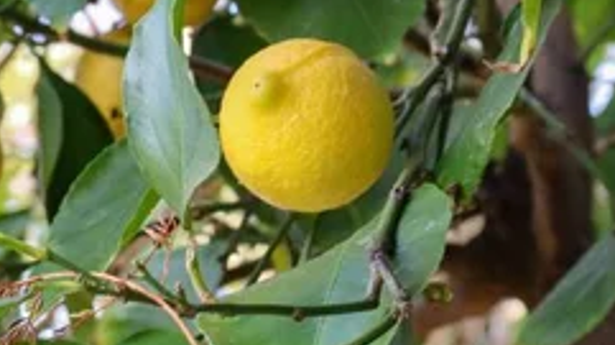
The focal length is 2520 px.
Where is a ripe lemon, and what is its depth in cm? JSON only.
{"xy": [307, 126], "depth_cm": 91.0}
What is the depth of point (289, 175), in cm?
91.5
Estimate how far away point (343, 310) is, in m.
0.847
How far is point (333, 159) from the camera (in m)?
0.910
